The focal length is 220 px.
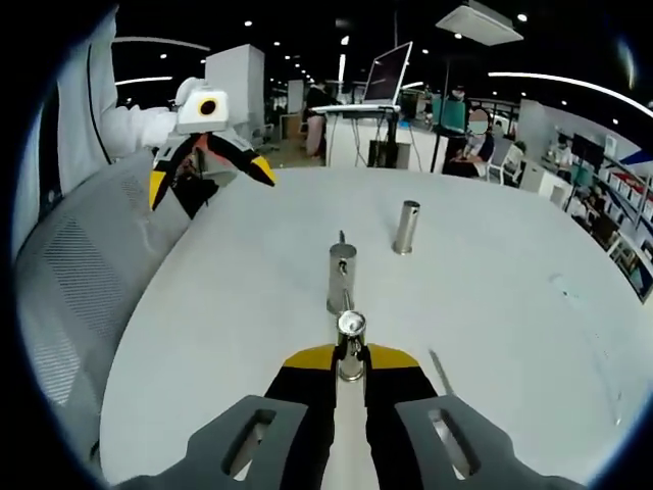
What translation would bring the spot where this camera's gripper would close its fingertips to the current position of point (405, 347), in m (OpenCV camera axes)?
(0.050, 0.019, 0.035)

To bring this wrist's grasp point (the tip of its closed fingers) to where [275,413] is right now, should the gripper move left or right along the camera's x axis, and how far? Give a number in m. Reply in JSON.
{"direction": "left", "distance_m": 0.023}

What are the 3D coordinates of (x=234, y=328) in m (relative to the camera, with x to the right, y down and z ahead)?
(-0.093, 0.069, 0.167)

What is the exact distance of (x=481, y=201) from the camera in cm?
43.1

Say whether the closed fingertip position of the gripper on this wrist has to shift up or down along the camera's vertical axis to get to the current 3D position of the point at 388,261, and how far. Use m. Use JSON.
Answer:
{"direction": "up", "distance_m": 0.048}

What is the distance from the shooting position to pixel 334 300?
0.18m

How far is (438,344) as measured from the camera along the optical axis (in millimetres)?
160

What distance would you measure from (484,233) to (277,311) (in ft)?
1.12

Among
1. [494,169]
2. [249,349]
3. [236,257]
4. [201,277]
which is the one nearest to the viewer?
[249,349]

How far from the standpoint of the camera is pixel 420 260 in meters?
0.25

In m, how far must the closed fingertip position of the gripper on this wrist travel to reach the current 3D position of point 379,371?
0.05

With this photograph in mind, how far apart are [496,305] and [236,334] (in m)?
0.27

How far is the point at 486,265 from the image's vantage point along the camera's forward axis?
9.67 inches

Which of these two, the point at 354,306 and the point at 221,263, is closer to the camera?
the point at 354,306

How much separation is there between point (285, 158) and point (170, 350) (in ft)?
12.31

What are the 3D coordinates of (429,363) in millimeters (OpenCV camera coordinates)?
(72, 92, 147)

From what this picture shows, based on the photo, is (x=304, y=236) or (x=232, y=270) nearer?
(x=232, y=270)

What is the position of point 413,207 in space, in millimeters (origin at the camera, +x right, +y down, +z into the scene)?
(80, -46, 223)

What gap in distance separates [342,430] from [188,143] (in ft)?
1.16

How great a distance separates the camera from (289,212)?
0.34 m

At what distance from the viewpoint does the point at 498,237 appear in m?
0.31

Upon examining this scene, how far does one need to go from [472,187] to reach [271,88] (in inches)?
193.67

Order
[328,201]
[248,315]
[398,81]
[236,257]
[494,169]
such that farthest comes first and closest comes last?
[494,169] > [398,81] > [328,201] > [236,257] > [248,315]

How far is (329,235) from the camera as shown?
0.943ft

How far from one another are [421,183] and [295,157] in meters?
3.41

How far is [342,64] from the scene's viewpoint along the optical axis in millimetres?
3474

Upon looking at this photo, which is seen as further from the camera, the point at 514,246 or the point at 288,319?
the point at 514,246
